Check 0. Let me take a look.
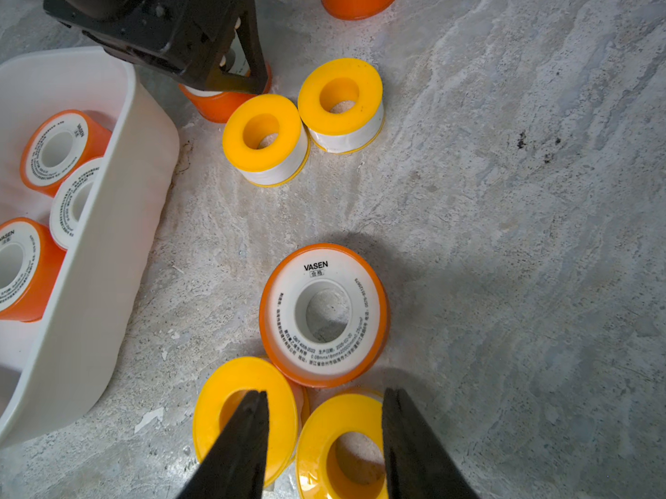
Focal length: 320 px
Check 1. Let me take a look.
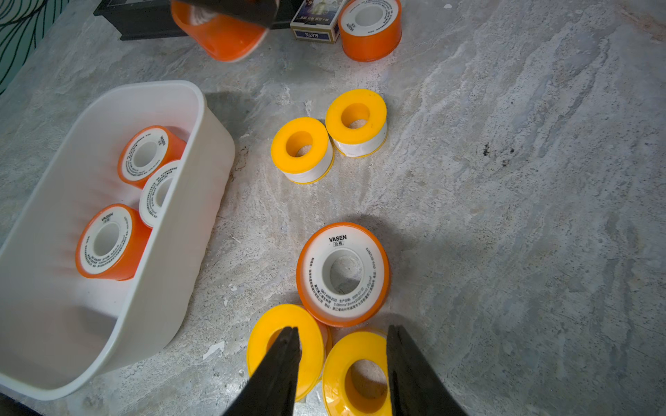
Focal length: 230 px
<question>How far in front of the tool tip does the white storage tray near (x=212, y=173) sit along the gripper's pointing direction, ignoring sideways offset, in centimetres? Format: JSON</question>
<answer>{"result_cm": 14.8}</answer>
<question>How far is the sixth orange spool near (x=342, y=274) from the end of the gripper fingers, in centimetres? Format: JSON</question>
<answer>{"result_cm": 9.6}</answer>
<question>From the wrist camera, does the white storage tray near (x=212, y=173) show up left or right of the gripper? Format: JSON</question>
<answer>{"result": "left"}</answer>
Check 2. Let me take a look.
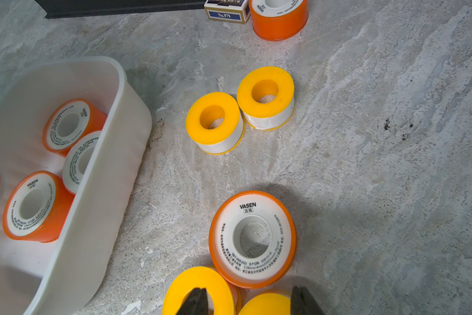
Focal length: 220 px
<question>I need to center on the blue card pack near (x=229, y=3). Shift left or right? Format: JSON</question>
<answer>{"result": "left"}</answer>
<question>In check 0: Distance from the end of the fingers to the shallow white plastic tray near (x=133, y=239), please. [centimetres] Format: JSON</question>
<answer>{"result_cm": 17.4}</answer>
